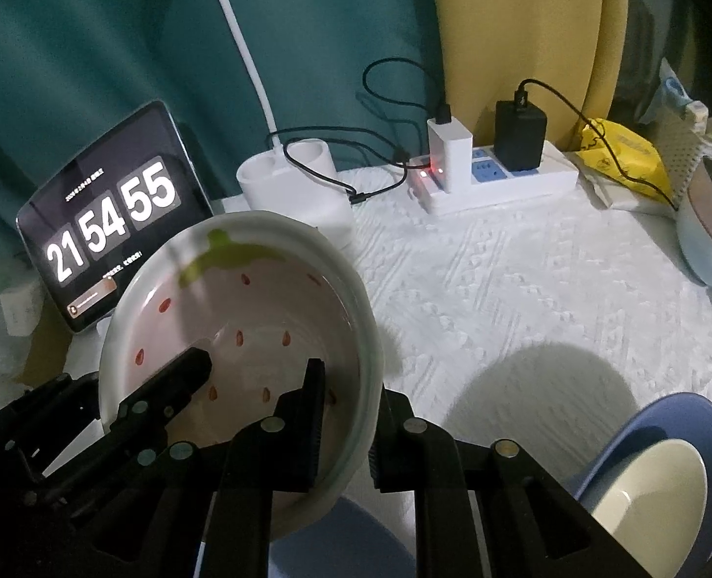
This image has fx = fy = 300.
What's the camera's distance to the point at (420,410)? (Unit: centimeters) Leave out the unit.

18.7

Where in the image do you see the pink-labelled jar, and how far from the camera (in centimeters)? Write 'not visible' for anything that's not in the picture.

not visible

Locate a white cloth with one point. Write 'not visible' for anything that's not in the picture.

(515,286)

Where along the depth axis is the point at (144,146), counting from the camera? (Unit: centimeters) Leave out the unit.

22.2

